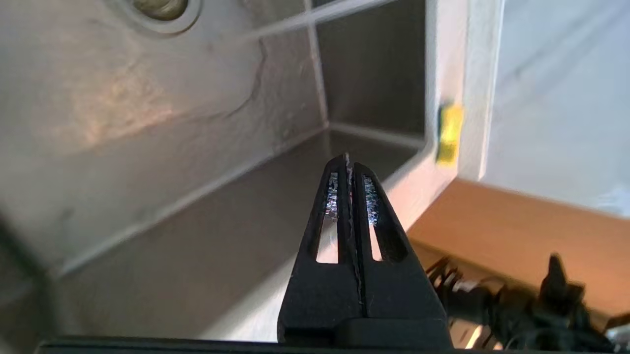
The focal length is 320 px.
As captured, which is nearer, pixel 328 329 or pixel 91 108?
pixel 328 329

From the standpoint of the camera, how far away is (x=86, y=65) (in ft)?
1.059

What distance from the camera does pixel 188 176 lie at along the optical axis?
0.430 metres

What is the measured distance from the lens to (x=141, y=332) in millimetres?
278

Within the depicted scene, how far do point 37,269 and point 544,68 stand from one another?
679 mm

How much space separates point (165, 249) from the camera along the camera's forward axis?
14.06 inches

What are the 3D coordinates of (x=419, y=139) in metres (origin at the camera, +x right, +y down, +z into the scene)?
(0.162, -0.064, 0.503)

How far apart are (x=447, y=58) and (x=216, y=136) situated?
0.389 metres

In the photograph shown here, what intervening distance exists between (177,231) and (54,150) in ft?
0.483

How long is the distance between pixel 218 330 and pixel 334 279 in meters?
0.227

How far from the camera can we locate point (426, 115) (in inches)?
18.94

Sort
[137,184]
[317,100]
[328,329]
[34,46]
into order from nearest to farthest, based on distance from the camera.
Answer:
[328,329]
[34,46]
[137,184]
[317,100]

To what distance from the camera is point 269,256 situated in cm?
32.9

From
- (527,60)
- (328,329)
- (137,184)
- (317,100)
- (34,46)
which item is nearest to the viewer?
(328,329)

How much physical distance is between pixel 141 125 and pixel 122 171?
0.058 m

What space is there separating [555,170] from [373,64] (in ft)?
1.117

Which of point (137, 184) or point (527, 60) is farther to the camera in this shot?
point (527, 60)

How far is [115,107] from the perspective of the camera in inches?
13.80

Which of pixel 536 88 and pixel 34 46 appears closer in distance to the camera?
pixel 34 46

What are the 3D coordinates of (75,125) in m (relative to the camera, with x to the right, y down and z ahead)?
(-0.247, -0.056, 0.326)

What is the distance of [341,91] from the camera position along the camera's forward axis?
54.8 cm

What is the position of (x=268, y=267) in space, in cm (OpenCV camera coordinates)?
(-4.7, 8.6, 31.7)

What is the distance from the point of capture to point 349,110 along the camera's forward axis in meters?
0.557
